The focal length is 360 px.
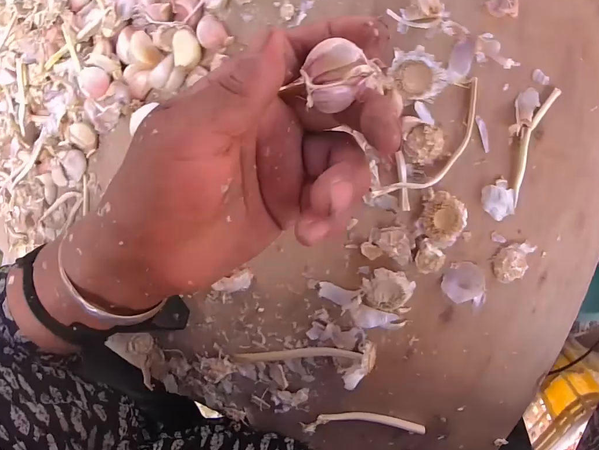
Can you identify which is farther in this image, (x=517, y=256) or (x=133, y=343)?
(x=133, y=343)

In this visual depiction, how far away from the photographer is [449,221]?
0.589 ft

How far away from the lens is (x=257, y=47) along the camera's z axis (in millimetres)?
115

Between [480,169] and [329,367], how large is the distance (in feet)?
0.52

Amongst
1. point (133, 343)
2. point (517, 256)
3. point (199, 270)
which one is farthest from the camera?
point (133, 343)

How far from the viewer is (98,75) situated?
225mm

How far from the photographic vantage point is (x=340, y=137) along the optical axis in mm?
148

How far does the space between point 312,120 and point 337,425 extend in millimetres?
222

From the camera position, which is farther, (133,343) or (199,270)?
(133,343)

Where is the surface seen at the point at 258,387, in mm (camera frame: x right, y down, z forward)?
(-30, 126, 254)

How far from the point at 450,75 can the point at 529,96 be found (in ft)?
0.16

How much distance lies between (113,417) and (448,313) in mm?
227

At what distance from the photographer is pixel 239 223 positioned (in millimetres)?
155

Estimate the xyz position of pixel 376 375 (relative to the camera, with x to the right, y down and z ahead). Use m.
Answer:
(0.052, 0.102, 0.221)

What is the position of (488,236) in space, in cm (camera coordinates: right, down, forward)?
(10.5, 0.9, 18.0)

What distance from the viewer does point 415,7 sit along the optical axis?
16.3 centimetres

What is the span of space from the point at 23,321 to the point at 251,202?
0.619 feet

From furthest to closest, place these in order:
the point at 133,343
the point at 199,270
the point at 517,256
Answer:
the point at 133,343 → the point at 517,256 → the point at 199,270

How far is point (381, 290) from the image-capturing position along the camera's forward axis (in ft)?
0.66

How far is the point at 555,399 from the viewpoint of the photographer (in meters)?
0.33

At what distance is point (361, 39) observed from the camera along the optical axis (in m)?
0.12

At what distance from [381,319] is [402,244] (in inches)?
1.88
